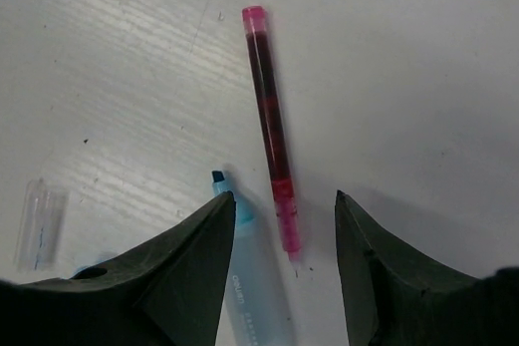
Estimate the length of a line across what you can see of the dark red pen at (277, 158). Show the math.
Physical size ≈ 12.0 cm
Edge pixels: (253, 7), (295, 271)
Size in the image = √((295 − 253)² + (271 − 7)²) = 267 px
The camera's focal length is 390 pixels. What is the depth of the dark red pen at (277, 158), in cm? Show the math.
Depth = focal length × physical size ÷ size in the image = 390 × 12.0 ÷ 267 = 17.5 cm
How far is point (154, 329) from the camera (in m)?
0.070
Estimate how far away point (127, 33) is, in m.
0.173
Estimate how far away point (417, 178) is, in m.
0.177
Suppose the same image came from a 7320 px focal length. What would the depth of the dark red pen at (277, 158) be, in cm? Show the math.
Depth = focal length × physical size ÷ size in the image = 7320 × 12.0 ÷ 267 = 329.0 cm
